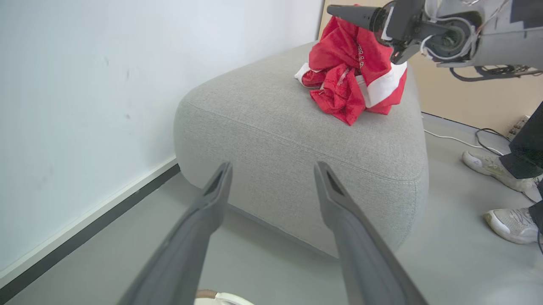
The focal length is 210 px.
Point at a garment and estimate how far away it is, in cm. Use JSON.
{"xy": [359, 81], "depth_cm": 37.5}
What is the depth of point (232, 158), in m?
0.407
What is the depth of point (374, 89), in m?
0.368
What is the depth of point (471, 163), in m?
0.888
